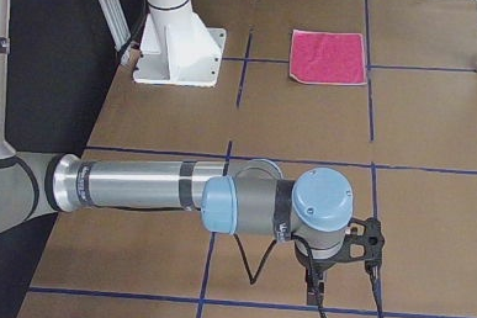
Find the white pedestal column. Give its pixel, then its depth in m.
(175, 47), 1.362 m
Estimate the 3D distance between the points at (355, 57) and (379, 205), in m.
0.561
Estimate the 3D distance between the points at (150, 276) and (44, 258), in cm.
26.1
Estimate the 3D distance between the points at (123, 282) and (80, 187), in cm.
40.6
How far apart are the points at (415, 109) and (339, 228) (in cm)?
87.9
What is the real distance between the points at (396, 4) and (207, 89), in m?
0.774
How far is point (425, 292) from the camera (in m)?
1.031
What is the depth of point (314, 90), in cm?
139.7
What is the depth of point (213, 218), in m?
0.582
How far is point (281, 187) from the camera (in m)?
0.583
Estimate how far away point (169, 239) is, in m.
1.104
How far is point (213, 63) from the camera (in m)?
1.445
